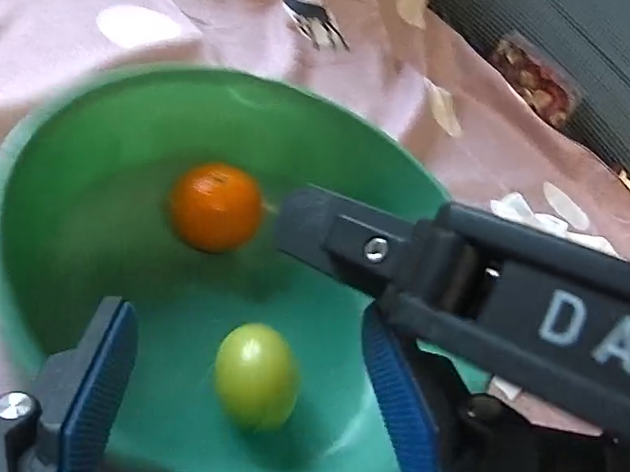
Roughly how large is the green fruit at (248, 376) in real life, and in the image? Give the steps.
True span ≈ 3.2 cm
Opposite edges: (213, 376), (299, 376)
Span in the image = 299 − 213 = 86 px
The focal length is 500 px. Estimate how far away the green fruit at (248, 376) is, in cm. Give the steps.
Depth = focal length × true span ÷ span in the image = 500 × 3.2 ÷ 86 = 18.6 cm
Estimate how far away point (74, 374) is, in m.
0.082
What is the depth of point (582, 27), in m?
0.538
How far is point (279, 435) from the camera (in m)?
0.199
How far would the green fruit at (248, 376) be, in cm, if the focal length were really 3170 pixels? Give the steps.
Depth = focal length × true span ÷ span in the image = 3170 × 3.2 ÷ 86 = 118.0 cm
